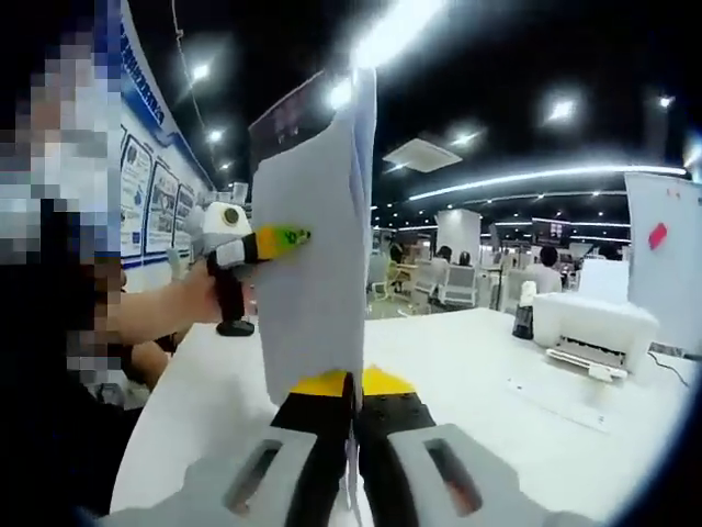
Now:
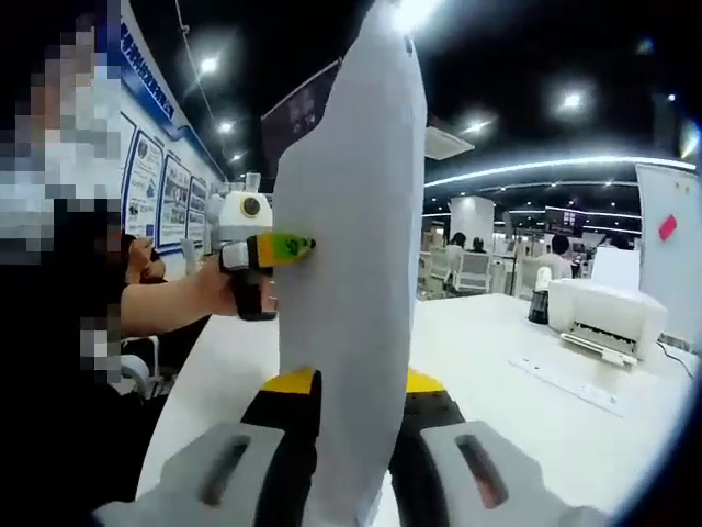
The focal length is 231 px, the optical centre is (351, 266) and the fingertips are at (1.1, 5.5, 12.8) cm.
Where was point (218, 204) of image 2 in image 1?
[201, 215]
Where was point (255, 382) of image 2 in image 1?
[233, 391]
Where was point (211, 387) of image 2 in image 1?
[190, 395]
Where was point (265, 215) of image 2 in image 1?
[244, 224]
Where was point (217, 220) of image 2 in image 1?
[200, 229]
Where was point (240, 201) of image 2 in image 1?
[221, 211]
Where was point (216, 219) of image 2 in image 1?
[198, 228]
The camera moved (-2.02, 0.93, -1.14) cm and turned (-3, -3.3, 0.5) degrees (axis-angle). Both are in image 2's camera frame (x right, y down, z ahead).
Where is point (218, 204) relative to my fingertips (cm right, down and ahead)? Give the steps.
Match in image 1: (201, 215)
Lens distortion: too large to triangulate
Depth by eye ≈ 23.9 cm
Right of the camera ≈ -16.1 cm
Down from the camera ≈ -7.5 cm
Offset = (right, down, depth) − fingertips = (-16.1, -7.5, 23.9) − (1.1, 5.5, 12.8) = (-17.2, -13.0, 11.1) cm
Is that point where the fingertips would close? no
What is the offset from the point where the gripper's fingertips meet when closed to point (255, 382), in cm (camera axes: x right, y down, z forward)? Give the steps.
Match in image 1: (233, 391)
Lens distortion: too large to triangulate
Depth by eye ≈ 28.4 cm
Right of the camera ≈ -14.0 cm
Down from the camera ≈ 16.8 cm
Offset = (right, down, depth) − fingertips = (-14.0, 16.8, 28.4) − (1.1, 5.5, 12.8) = (-15.1, 11.3, 15.6) cm
Is that point where the fingertips would close? no
